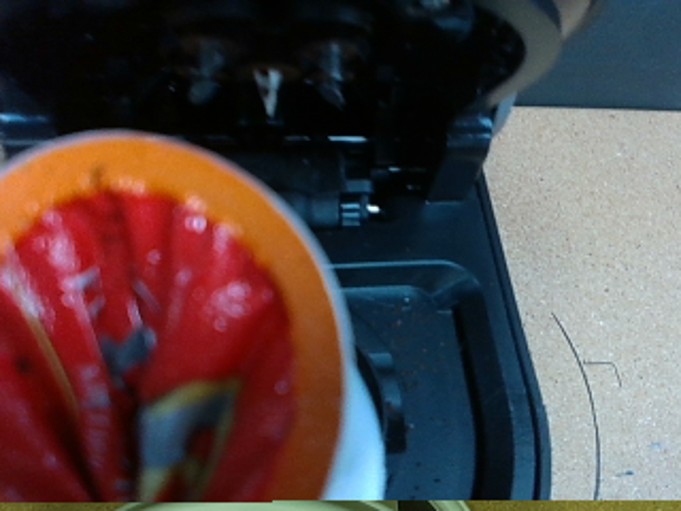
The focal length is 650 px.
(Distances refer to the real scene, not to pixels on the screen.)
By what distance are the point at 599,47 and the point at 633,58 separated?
0.110ft

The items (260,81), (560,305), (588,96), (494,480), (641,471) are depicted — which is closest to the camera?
(260,81)

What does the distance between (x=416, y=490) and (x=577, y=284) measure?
37.5cm

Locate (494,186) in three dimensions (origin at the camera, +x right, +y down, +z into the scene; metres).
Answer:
(0.113, -0.054, 0.515)

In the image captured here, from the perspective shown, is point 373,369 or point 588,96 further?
point 588,96

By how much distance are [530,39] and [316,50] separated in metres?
0.032

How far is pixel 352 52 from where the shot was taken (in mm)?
104

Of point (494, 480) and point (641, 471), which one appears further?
point (641, 471)

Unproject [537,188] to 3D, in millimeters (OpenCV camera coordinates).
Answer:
(148, -53, 520)

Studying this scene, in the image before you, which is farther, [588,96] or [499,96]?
[588,96]

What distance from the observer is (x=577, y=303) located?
47.4cm

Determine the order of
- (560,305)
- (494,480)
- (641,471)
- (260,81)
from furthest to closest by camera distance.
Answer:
(560,305) → (641,471) → (494,480) → (260,81)

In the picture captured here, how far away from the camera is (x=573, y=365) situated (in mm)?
450

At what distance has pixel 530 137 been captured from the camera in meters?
0.545

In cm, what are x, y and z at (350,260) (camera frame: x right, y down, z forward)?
(0.0, 0.1, 15.7)

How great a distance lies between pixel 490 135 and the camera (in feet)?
0.501

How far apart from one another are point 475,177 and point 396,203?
0.81 inches

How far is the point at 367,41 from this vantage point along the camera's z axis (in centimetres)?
10.4

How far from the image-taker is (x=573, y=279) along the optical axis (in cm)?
48.3

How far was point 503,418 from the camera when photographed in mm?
144

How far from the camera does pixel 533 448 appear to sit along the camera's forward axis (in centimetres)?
14.0

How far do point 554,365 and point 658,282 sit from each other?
4.58 inches
